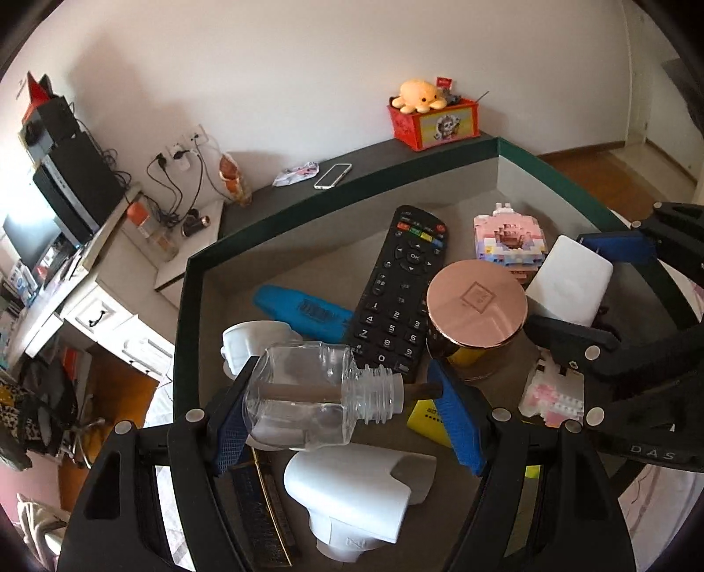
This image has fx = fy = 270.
black remote in frame - YES
blue case position in the image - (304, 308)
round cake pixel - not found
